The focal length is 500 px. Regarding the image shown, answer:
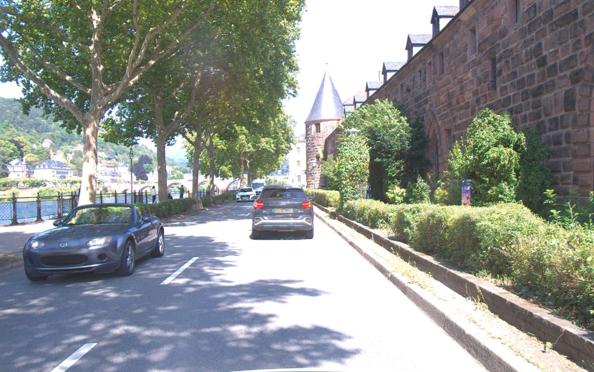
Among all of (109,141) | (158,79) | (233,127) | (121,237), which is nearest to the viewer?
(121,237)

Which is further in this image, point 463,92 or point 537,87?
point 463,92

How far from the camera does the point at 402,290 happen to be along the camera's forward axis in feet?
23.9

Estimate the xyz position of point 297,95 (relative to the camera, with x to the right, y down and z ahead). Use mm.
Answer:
(-470, -8594, 51920)

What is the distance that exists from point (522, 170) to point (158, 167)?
84.6ft

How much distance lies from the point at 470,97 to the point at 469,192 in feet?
22.4

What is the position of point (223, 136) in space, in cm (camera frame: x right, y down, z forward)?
(-1027, -574, 6522)

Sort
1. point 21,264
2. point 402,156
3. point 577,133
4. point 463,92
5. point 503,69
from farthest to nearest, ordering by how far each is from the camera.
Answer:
point 402,156 > point 463,92 > point 503,69 > point 577,133 > point 21,264

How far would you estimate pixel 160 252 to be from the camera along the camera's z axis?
11.4 m

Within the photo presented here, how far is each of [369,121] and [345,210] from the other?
517 inches

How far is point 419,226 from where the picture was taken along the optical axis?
10.1 metres

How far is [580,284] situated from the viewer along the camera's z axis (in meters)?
4.39

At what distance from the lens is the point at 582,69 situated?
14485mm

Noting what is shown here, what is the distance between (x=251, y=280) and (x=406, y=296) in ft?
8.33

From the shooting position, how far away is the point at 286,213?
13.5 m

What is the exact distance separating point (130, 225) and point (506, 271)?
6.57 metres

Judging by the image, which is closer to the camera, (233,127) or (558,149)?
(558,149)

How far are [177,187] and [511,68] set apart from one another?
39.0 metres

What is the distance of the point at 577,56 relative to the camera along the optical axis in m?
14.7

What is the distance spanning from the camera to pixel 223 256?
10.6 m

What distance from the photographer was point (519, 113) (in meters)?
18.4

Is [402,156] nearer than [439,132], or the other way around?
[439,132]

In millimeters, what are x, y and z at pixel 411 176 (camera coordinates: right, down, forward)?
(6462, -383, 29426)
